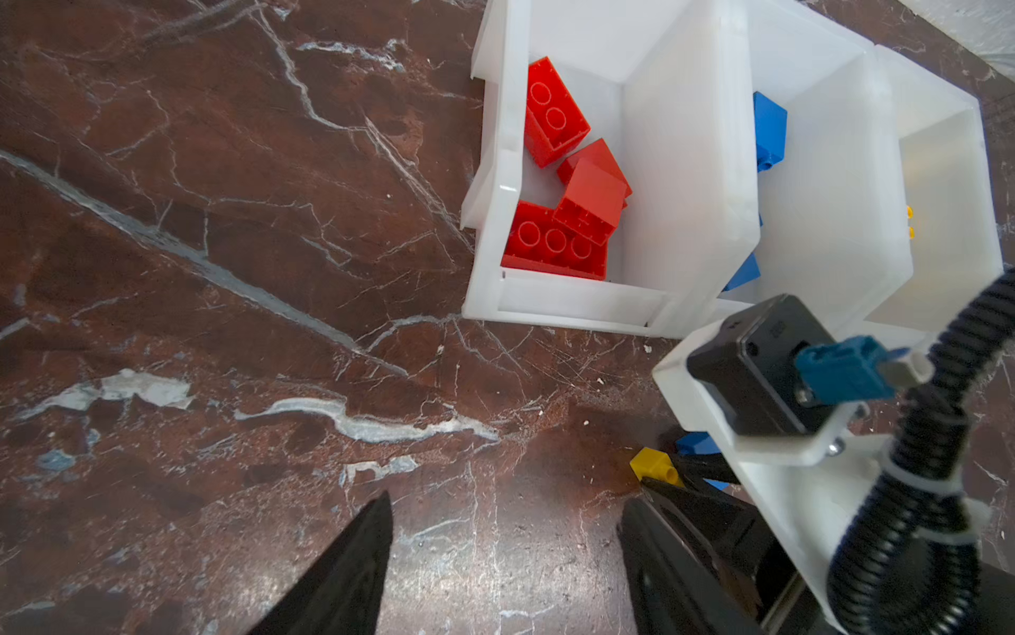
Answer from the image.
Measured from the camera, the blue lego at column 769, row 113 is 25 cm away.
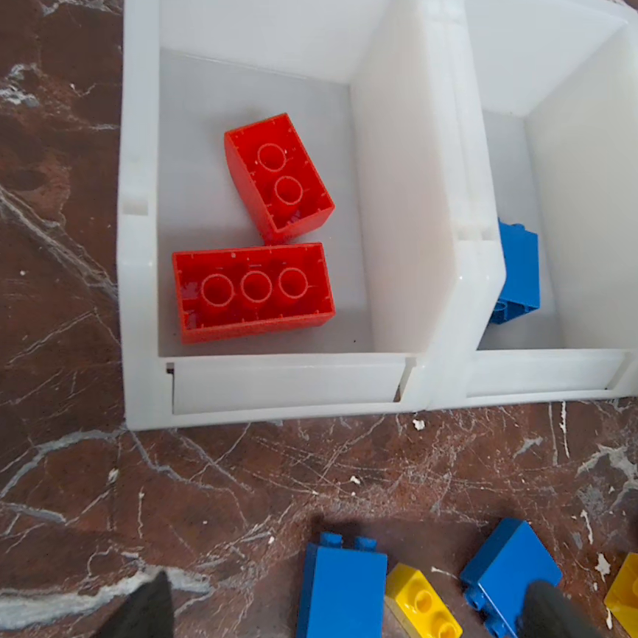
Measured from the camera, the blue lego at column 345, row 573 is 20 cm away.
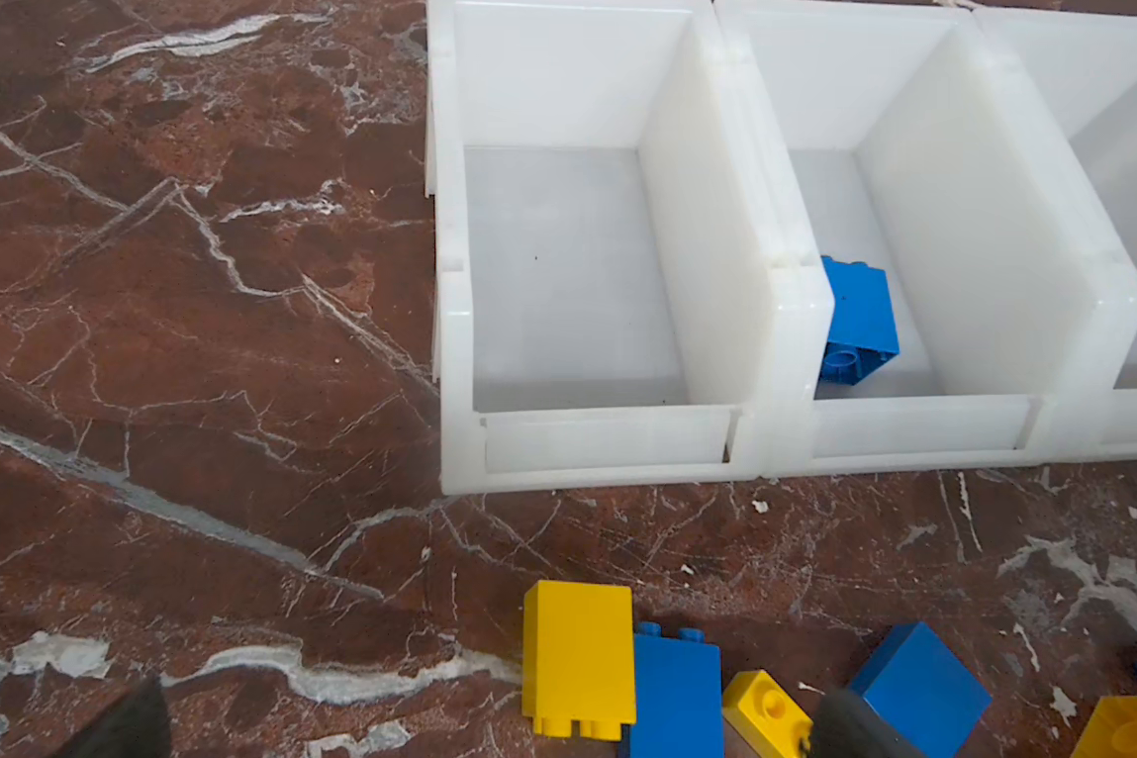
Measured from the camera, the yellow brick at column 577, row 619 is 22 cm away.
